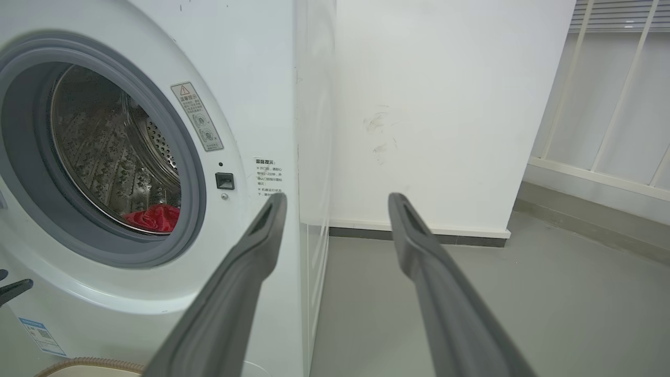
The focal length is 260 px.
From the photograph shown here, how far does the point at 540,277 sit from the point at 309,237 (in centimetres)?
89.2

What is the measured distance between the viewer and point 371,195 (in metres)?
0.989

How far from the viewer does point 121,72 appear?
0.937 ft

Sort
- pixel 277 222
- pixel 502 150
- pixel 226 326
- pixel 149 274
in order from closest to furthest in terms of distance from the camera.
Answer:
pixel 226 326
pixel 277 222
pixel 149 274
pixel 502 150

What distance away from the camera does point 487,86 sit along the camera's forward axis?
0.803 meters

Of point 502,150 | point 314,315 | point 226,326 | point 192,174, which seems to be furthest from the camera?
point 502,150

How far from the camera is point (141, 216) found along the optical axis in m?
0.514

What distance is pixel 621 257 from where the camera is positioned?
3.122ft

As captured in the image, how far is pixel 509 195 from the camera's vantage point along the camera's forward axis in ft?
3.044

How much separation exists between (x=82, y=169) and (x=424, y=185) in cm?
97.8

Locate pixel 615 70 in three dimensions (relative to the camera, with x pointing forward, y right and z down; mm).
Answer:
(1038, 1209, -493)

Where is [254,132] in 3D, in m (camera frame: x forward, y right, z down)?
(0.282, -0.087, -0.058)

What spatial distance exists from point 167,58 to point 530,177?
167.7 cm

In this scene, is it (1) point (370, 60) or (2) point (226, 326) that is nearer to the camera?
(2) point (226, 326)

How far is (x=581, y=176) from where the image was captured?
4.000 feet

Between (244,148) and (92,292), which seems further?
(92,292)

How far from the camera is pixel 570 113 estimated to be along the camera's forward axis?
46.57 inches

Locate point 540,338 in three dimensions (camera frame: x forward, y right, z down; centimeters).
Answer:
(64.6, 53.8, 39.9)

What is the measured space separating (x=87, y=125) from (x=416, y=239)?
31.17 inches

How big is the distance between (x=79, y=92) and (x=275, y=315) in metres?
0.583

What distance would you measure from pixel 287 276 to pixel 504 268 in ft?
2.866

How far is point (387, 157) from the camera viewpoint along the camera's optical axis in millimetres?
927
